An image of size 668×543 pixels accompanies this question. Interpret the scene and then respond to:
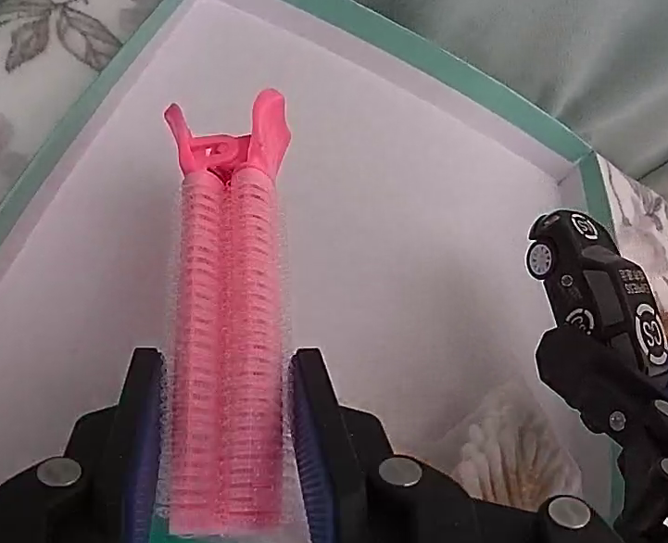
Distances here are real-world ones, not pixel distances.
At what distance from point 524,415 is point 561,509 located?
0.319 ft

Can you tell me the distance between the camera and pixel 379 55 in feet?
0.893

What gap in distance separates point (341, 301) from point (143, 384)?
10.2 centimetres

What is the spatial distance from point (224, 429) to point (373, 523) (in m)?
0.041

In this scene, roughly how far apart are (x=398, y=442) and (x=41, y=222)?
13.3 centimetres

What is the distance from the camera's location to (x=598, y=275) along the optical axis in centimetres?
16.2

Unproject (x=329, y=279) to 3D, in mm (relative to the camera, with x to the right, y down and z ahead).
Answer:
(-2, 3, 199)

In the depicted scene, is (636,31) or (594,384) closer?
(594,384)

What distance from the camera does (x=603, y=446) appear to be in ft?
0.676

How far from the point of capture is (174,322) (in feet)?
0.380

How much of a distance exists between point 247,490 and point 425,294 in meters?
0.128

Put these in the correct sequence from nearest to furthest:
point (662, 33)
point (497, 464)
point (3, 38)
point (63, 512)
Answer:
point (63, 512)
point (497, 464)
point (3, 38)
point (662, 33)

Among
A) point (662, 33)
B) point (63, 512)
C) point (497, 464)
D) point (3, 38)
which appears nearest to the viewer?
point (63, 512)

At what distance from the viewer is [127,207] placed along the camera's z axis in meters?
0.175

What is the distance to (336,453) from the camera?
8.9 centimetres

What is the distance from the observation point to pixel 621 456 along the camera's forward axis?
12.5cm

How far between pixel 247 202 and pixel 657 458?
0.371ft

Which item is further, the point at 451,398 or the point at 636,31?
the point at 636,31

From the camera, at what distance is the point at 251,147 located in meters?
0.134

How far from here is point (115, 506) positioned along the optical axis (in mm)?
73

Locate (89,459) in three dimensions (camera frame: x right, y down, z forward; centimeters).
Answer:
(-3.8, 3.1, 8.2)

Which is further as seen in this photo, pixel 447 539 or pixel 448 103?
pixel 448 103

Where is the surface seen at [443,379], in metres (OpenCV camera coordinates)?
(0.040, 0.039, 0.200)
